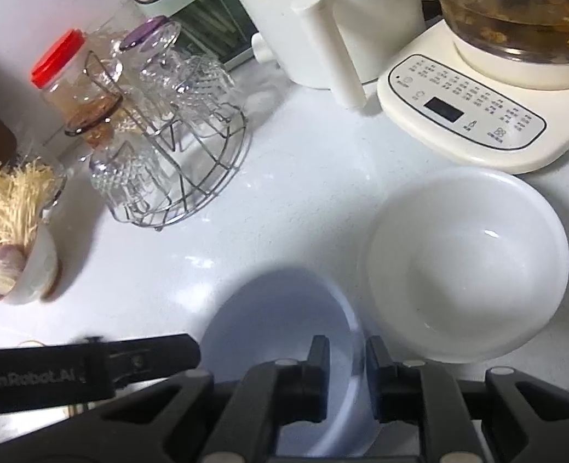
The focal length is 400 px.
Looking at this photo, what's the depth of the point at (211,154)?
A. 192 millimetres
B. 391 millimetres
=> B. 391 millimetres
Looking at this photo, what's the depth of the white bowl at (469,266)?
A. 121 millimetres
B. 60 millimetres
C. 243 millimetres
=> C. 243 millimetres
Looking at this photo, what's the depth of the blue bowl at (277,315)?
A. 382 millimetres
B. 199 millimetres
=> B. 199 millimetres
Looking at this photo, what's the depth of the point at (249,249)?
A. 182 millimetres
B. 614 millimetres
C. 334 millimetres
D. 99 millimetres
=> C. 334 millimetres
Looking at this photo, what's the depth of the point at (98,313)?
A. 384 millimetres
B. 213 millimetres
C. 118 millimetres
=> A. 384 millimetres
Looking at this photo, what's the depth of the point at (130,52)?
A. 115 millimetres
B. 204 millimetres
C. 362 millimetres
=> C. 362 millimetres
